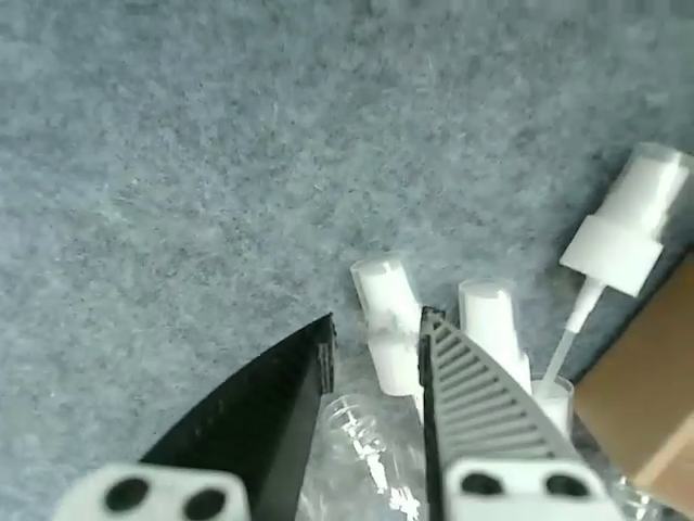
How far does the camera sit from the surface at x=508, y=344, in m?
0.15 m

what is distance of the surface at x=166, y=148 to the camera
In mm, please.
147 mm

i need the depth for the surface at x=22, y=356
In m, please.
0.17 m

